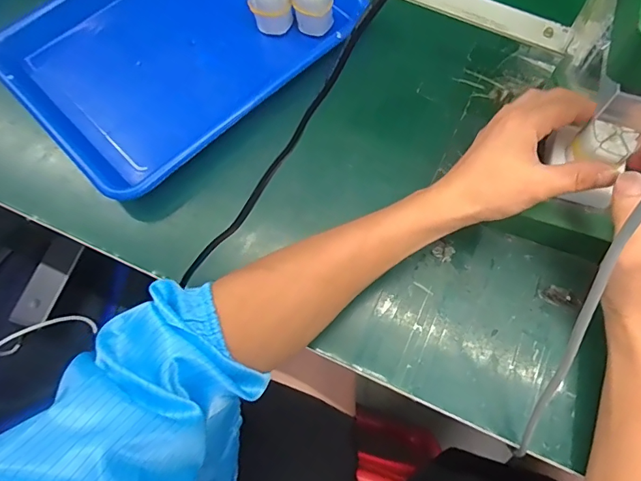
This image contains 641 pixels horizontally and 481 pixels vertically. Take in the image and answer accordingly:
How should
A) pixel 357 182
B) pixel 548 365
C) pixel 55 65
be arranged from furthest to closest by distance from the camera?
pixel 55 65
pixel 357 182
pixel 548 365

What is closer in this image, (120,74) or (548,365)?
(548,365)

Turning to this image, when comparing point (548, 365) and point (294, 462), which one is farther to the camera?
point (294, 462)

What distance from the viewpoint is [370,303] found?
39.4 cm

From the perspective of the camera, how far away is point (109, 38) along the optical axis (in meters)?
0.523

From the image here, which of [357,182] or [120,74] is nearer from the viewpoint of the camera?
[357,182]

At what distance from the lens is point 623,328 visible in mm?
308

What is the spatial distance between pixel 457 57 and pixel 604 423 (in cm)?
37.8

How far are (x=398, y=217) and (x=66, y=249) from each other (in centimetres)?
51.6

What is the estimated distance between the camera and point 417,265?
40.0 cm

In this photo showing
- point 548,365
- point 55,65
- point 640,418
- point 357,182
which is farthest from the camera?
point 55,65

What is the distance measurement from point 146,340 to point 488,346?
0.267 meters

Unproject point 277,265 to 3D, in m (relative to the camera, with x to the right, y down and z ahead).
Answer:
(-0.029, 0.017, 0.337)

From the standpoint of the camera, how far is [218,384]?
321 millimetres

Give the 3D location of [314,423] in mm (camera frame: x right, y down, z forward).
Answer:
(-1, 212, 536)

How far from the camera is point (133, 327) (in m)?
0.324

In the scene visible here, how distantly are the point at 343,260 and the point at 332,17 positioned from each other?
0.292 meters

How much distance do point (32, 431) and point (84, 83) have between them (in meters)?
0.368

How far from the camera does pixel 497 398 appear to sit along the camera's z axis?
1.188ft

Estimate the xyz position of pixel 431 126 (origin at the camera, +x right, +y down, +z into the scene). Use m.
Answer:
(0.118, -0.119, 0.446)

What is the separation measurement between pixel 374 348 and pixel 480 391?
96mm

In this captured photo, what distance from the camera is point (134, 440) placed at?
27.1 cm

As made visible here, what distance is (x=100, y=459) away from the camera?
259 millimetres
